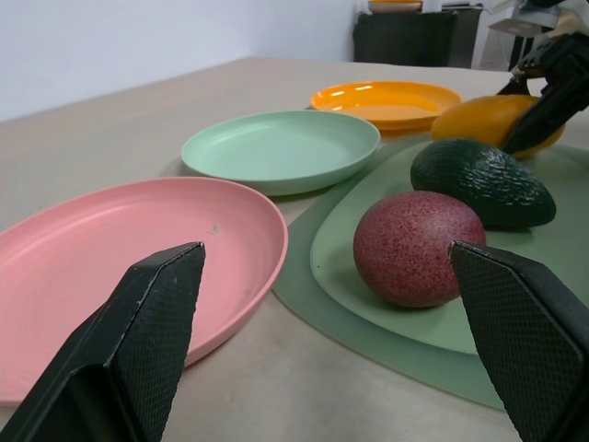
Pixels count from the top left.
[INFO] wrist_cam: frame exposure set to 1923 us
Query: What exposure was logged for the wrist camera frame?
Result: 1923 us
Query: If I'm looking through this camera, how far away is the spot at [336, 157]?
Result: 342 mm
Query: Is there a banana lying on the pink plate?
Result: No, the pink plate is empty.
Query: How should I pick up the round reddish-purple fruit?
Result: Grip it gently around its sides so it doesn't get bruised or roll away.
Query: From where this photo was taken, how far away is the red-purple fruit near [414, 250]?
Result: 160 mm
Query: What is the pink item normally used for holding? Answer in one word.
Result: Food
